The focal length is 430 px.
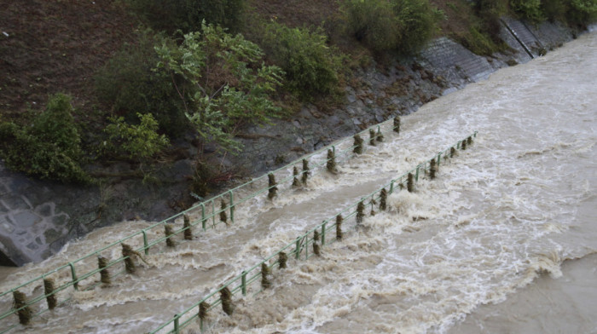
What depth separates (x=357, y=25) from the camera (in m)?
20.7

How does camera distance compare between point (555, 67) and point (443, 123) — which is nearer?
point (443, 123)

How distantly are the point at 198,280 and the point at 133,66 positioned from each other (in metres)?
6.31

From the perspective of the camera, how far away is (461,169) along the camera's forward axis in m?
13.0

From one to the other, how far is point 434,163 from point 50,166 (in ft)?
32.8

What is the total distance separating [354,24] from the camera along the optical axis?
2075 centimetres

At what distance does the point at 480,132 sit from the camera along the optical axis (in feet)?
51.6

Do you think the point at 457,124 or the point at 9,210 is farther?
the point at 457,124

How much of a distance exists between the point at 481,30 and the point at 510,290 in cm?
2341

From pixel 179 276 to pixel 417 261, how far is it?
4.98 meters

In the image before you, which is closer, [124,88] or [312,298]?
[312,298]

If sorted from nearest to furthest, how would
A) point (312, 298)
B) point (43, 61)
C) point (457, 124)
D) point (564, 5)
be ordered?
1. point (312, 298)
2. point (43, 61)
3. point (457, 124)
4. point (564, 5)

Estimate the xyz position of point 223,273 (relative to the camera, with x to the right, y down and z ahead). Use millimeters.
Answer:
(-1569, 2208, 9031)

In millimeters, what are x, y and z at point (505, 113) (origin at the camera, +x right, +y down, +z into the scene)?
(8287, -2136, 17406)

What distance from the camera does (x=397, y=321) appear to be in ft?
24.8

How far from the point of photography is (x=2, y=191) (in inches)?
381

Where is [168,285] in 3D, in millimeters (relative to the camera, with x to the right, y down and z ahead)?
(-2615, 2392, 8734)

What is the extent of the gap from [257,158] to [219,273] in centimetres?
536

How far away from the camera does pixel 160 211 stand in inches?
442

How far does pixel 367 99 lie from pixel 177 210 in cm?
1006

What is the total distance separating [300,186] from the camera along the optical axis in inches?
489

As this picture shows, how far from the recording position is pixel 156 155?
12102 millimetres

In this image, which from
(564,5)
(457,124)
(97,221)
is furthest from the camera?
(564,5)
